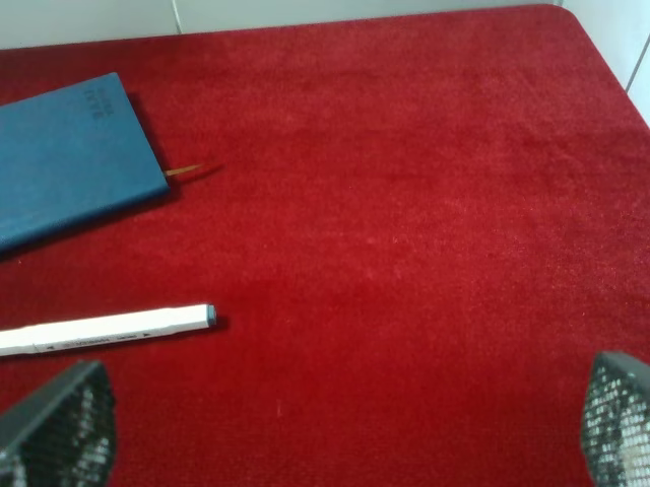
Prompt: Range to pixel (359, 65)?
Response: I'd estimate 61.6 centimetres.

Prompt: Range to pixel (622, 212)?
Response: I'd estimate 47.9 centimetres.

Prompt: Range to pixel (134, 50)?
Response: I'd estimate 64.0 centimetres.

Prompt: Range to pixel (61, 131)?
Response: I'd estimate 52.6 centimetres.

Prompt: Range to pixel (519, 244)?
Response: I'd estimate 46.1 centimetres.

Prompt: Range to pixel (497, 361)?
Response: I'd estimate 39.9 centimetres.

